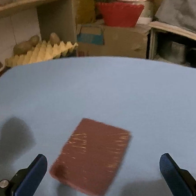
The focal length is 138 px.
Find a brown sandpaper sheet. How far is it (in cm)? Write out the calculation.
Pixel: (90, 160)
Endpoints: (66, 142), (119, 168)
Size in pixels = sqrt((119 - 66)**2 + (168 - 142)**2) = 59 px
Physical size ~ 5.9 cm
Distance = focal length * physical size / size in pixels = 138 * 5.9 / 59 = 13.8 cm
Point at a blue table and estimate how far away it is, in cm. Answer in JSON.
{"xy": [146, 100], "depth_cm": 21.0}
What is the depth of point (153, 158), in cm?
14.2
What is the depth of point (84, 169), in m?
0.121
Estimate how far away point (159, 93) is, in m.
0.221
